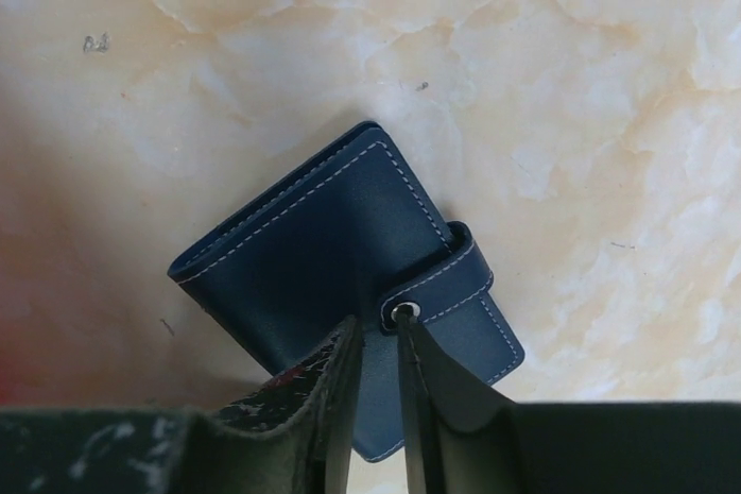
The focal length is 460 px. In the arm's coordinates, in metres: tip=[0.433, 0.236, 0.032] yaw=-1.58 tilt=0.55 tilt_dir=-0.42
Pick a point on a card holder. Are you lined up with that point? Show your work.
Card holder: at (340, 249)
Going straight down, the gripper lands at: (374, 317)
Error right in the image ≈ -0.010 m
Error up in the image ≈ 0.025 m
Image right, in the arm's axes = (cos(yaw), sin(yaw)) = (cos(-1.58), sin(-1.58)) = (-0.009, -1.000)
Image up, in the arm's axes = (-sin(yaw), cos(yaw)) = (1.000, -0.009)
Move = error right × image right + error up × image up = -0.010 × (-0.009, -1.000) + 0.025 × (1.000, -0.009) = (0.025, 0.010) m
Target = tip + move = (0.433, 0.236) + (0.025, 0.010) = (0.458, 0.246) m
Length of the move = √(0.025² + 0.010²) = 0.027 m
Lined up (within 0.02 m)? 0.027 ≥ 0.02, so no
